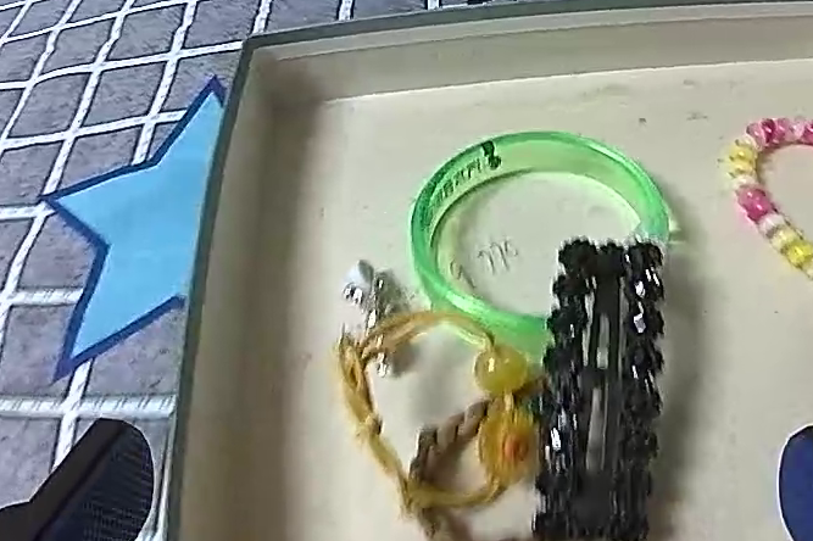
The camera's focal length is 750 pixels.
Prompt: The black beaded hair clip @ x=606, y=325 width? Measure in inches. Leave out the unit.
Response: 1.1

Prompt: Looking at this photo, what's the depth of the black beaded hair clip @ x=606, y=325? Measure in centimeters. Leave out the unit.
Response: 18.5

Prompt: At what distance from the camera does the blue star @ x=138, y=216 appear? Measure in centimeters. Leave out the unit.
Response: 25.6

